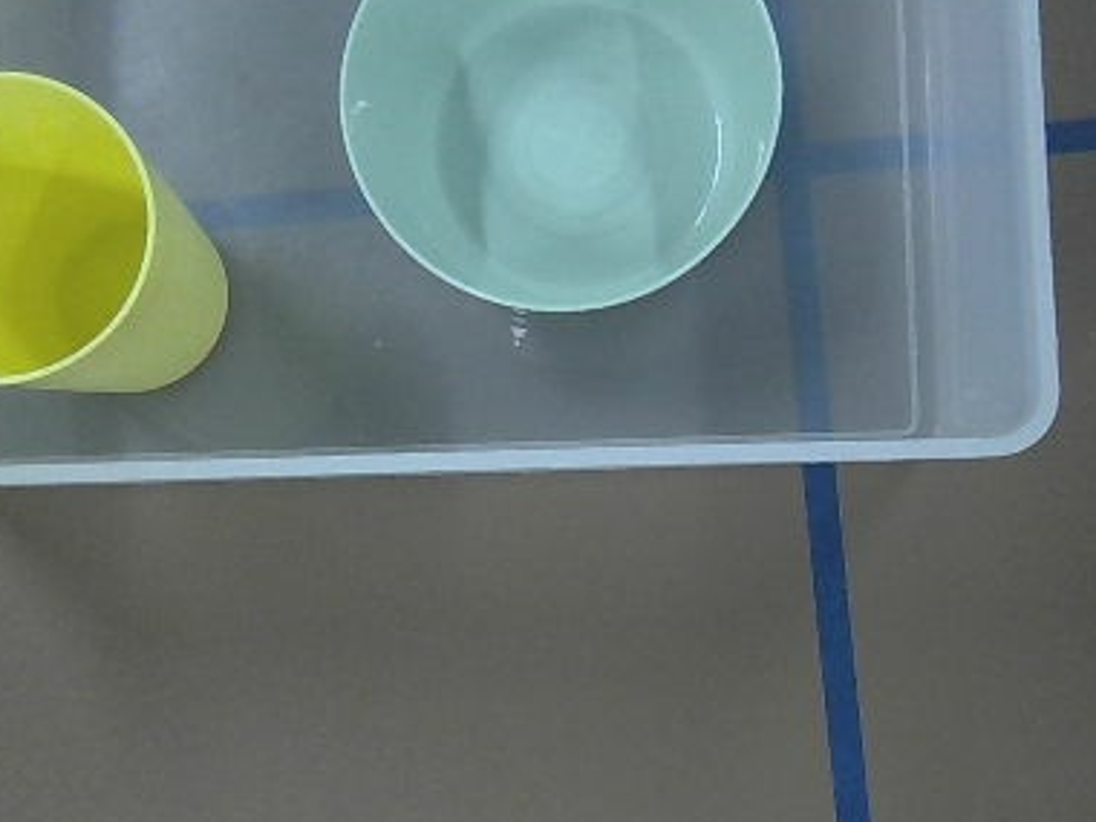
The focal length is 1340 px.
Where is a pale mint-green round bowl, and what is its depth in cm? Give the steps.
Position in the image: (563, 82)
Edges: (341, 93), (780, 93)
Size in the image = 780 - 341 = 439 px
True size ≈ 12.1 cm
Depth = focal length × true size / size in the image = 1340 × 12.1 / 439 = 36.9 cm
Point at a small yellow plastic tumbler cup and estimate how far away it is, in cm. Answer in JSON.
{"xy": [18, 255], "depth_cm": 38.2}
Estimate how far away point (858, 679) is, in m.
0.400
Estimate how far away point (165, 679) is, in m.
0.402
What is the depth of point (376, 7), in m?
0.369
